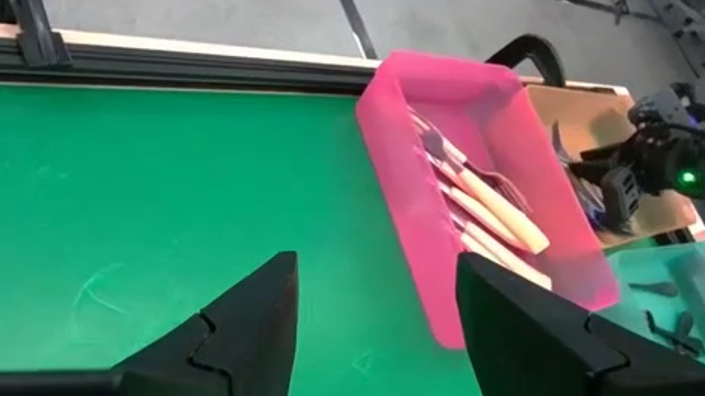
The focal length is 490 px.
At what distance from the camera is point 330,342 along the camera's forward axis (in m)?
0.350

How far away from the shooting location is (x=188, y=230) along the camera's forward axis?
32.7 centimetres

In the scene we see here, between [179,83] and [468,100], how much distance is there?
325 millimetres

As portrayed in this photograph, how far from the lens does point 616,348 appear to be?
0.215 ft

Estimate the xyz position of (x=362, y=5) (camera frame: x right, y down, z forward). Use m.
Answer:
(0.039, -0.800, 2.016)

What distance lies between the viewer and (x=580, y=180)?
2.019 feet

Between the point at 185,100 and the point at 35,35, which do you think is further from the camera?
the point at 185,100

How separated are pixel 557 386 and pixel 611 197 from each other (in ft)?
1.688

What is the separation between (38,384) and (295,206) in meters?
0.349

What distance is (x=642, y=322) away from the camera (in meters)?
0.485

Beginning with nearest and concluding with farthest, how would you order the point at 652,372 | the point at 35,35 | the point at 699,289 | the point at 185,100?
the point at 652,372 → the point at 35,35 → the point at 185,100 → the point at 699,289

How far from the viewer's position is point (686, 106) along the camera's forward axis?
49.5cm

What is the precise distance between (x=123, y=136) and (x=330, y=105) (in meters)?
0.188

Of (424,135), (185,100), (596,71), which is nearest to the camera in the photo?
(185,100)

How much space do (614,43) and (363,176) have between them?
362.7 cm

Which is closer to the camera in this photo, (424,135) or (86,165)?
(86,165)

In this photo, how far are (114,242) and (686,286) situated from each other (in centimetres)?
68.9

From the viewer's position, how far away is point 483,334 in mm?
92

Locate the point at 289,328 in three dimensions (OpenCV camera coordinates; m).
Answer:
(-0.012, 0.025, 0.094)

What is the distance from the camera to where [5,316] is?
25.1 cm

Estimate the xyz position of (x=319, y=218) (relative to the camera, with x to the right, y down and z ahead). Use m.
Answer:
(-0.026, 0.016, 0.391)

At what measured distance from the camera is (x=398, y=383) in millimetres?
367

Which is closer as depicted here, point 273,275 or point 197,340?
point 197,340
